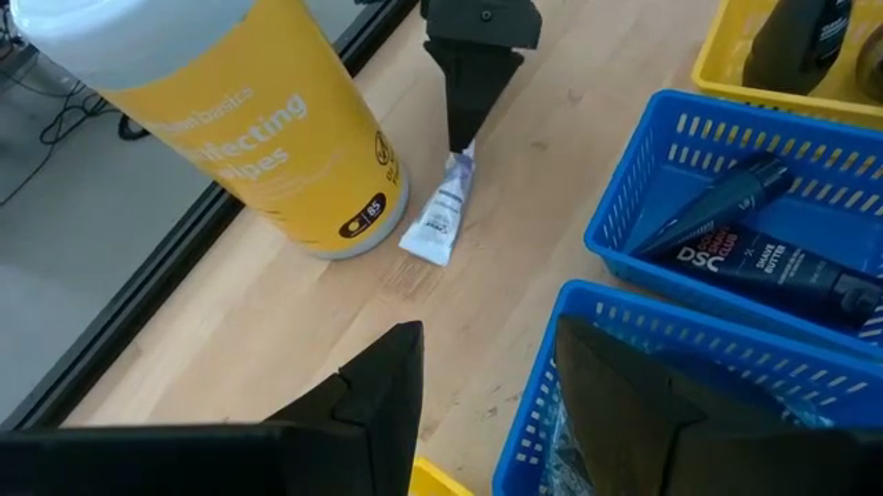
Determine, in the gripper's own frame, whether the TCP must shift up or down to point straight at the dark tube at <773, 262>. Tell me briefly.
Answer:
Shift down.
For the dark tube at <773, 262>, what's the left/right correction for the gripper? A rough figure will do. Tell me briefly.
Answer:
Just about 167 mm right.
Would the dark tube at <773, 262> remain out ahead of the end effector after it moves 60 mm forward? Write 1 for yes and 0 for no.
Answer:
1
